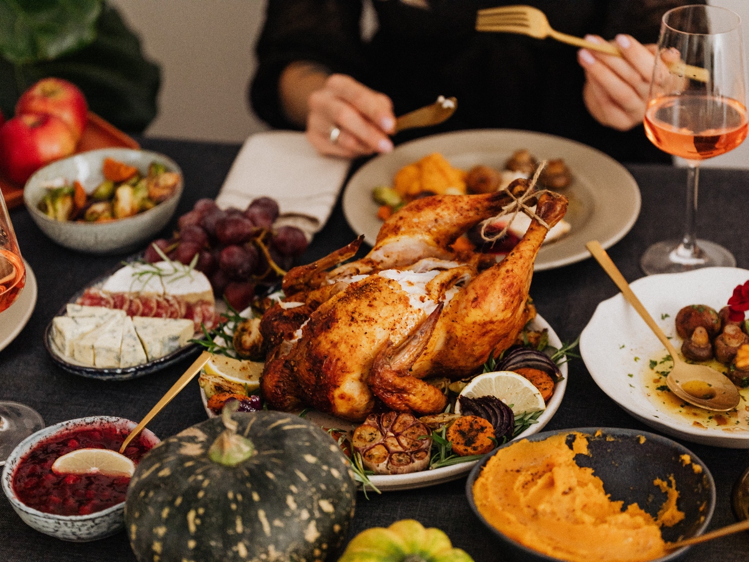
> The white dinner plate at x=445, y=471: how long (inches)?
9.7
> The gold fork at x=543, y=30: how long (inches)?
9.3
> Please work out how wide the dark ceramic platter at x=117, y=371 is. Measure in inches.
4.8
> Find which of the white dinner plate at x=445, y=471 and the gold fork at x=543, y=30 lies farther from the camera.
gold fork
